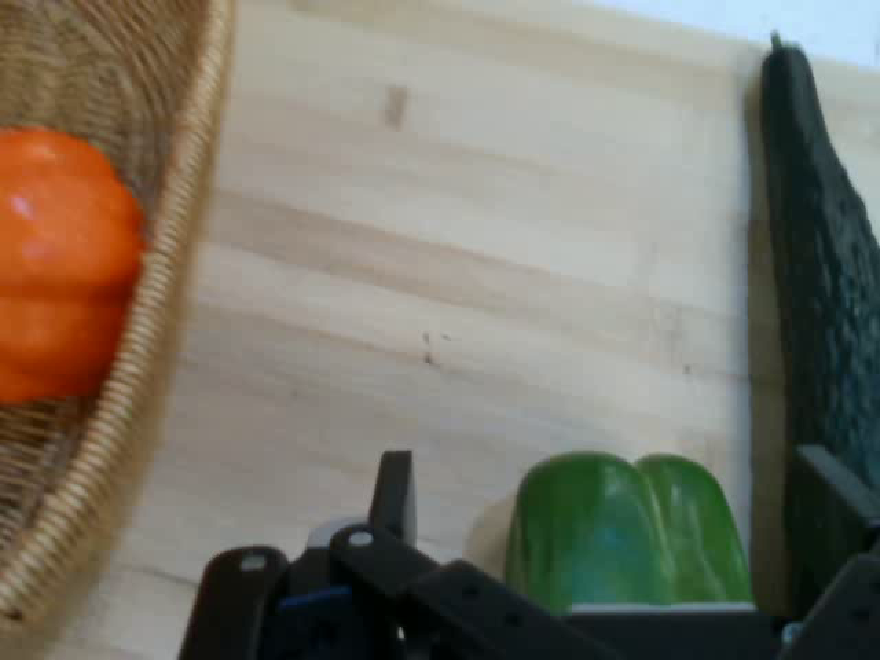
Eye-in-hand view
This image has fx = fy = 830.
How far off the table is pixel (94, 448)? 7.4 centimeters
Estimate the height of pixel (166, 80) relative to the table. 1.7 centimeters
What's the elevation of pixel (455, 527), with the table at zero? 0.0 centimeters
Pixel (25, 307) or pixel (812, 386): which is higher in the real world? pixel (25, 307)
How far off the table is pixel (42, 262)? 7.4 centimeters
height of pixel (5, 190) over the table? 8.1 centimeters
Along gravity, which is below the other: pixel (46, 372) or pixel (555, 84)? pixel (555, 84)
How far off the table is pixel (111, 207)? 6.8 centimeters
